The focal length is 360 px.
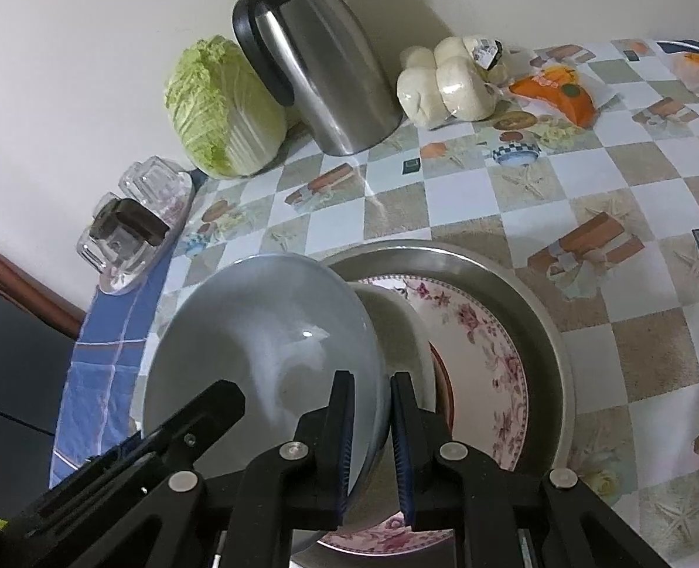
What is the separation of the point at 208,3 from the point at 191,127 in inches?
7.91

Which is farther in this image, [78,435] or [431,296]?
[78,435]

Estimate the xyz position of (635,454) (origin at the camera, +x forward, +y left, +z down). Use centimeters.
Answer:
(15.7, -18.2, 11.0)

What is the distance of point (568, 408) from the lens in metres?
0.15

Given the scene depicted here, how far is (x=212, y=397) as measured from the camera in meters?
0.13

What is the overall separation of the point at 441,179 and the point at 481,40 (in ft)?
0.65

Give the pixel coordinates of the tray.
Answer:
[545, 306]

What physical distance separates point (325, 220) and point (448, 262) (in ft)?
0.61

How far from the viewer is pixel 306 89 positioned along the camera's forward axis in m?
0.37

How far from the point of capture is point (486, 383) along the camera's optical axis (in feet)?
0.66

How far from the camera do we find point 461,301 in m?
0.22

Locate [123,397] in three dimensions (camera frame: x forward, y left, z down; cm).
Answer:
(39.8, 30.5, 15.0)

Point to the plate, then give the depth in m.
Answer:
(487, 361), 0.206 m

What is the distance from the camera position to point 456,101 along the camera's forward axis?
1.131 feet

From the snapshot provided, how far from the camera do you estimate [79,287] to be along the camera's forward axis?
3.527 feet

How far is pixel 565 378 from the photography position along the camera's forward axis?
163 millimetres

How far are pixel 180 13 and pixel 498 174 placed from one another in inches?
19.66

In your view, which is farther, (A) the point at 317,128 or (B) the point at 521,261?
(A) the point at 317,128

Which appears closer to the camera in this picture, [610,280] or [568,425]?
[568,425]
